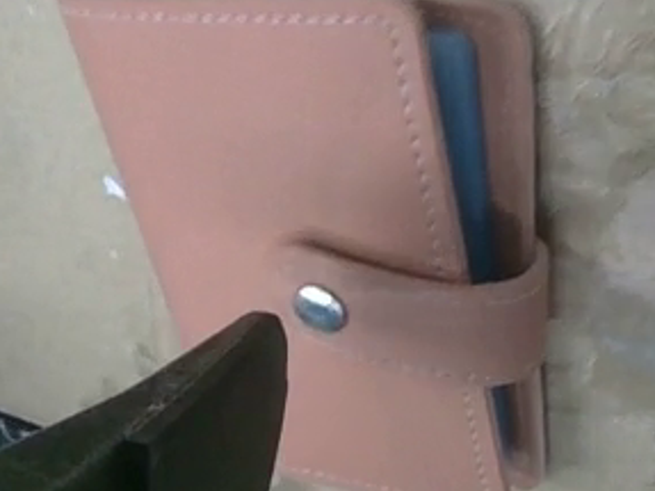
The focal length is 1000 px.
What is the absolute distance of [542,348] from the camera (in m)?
0.166

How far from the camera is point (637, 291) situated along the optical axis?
16.1 cm

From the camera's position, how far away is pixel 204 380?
0.117 metres

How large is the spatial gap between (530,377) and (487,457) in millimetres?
17

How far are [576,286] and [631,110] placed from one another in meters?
0.038

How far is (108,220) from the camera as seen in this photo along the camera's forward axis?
0.234 meters

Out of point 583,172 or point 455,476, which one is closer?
point 583,172

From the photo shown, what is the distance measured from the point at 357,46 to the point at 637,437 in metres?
0.093

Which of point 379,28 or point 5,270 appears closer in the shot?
point 379,28

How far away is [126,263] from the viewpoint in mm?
241

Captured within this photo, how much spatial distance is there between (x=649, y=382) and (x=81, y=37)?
114 millimetres

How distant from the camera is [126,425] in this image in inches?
4.05

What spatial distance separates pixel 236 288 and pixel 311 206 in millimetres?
32

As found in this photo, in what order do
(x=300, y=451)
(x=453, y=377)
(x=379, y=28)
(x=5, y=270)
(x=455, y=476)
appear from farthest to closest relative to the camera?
(x=5, y=270) > (x=300, y=451) > (x=455, y=476) > (x=453, y=377) > (x=379, y=28)

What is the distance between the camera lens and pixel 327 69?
5.81 inches

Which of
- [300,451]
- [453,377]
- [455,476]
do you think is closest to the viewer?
[453,377]

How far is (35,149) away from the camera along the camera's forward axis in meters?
0.234

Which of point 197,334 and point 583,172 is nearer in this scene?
point 583,172

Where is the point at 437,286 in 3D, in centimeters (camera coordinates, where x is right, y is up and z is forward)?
(1.8, -0.7, 15.8)

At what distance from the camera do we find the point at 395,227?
6.23 inches

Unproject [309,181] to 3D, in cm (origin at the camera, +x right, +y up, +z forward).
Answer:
(-0.2, 1.0, 16.4)

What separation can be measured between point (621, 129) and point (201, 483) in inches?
3.10

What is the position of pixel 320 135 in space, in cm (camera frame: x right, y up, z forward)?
(-0.1, 1.7, 15.6)
